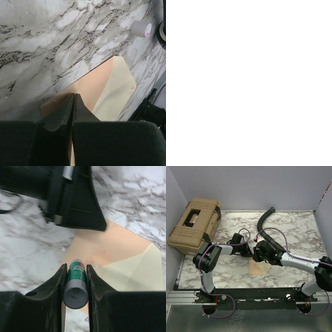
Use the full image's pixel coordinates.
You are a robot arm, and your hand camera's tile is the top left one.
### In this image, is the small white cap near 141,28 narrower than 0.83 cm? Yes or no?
No.

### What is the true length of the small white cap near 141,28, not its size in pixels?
Around 2.7 cm, longest side.

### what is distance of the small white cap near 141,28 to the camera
Somewhere near 18.9 cm.

